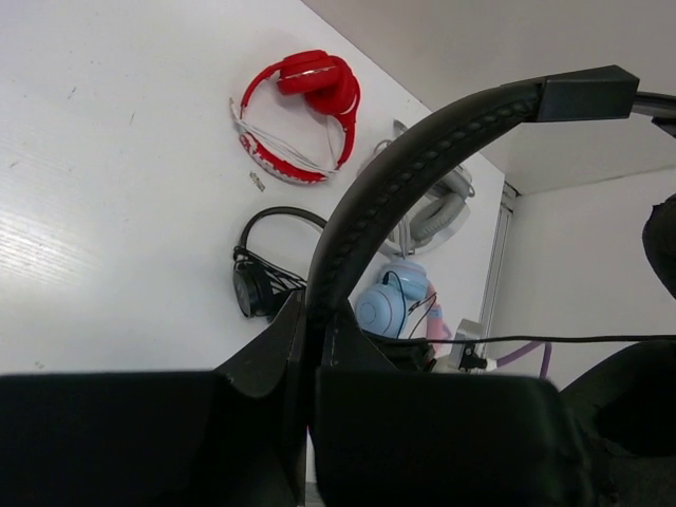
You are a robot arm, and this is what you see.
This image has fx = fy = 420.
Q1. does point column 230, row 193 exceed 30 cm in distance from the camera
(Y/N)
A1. Y.

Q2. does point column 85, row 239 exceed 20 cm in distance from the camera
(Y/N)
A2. Y.

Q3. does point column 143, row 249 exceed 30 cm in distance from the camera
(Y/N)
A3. Y.

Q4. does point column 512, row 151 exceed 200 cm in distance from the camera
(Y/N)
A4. N.

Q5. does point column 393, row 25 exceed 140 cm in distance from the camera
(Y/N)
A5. N.

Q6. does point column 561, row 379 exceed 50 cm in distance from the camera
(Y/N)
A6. Y.

